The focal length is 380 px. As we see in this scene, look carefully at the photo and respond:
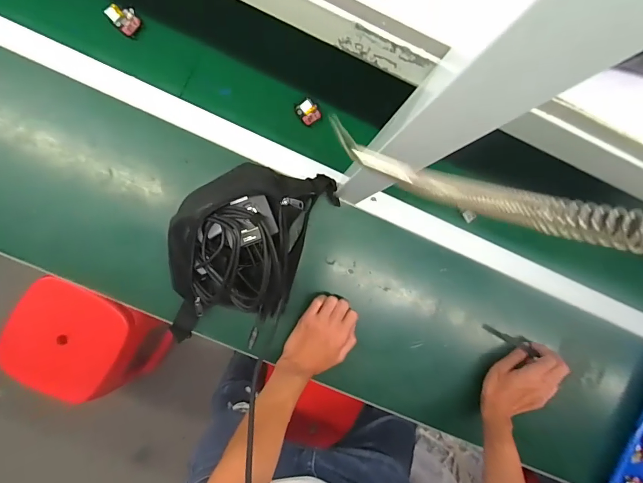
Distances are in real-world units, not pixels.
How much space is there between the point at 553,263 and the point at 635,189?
0.720 meters

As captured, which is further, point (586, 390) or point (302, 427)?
point (302, 427)

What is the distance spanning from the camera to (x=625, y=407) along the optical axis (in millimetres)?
696

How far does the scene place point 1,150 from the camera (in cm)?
58.9

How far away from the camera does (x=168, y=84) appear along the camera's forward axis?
2.027ft

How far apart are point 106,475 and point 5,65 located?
1.237 m

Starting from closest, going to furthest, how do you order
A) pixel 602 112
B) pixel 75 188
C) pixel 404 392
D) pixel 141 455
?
pixel 602 112 → pixel 75 188 → pixel 404 392 → pixel 141 455

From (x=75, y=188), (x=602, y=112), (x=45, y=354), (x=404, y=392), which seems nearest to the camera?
(x=602, y=112)

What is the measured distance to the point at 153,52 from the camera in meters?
0.612

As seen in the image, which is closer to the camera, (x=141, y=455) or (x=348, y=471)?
(x=348, y=471)

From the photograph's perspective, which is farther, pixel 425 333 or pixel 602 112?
pixel 425 333

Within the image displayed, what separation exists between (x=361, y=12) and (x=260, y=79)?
0.425 metres

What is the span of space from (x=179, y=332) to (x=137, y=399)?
846 mm

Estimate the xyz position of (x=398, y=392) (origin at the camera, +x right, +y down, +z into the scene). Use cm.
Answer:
(13.4, 26.3, 66.5)

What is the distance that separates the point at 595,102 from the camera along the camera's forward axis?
1.478 ft

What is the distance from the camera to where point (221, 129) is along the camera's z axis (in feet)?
2.047

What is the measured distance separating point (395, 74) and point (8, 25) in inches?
25.85

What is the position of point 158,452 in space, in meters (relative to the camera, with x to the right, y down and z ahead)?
(-0.535, 0.695, 1.252)

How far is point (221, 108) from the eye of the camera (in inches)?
25.07

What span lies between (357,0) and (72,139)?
1.825 feet

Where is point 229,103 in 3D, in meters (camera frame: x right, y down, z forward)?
(-0.154, -0.230, 0.636)

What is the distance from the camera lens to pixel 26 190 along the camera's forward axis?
58.6cm

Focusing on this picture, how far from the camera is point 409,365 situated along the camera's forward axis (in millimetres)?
665
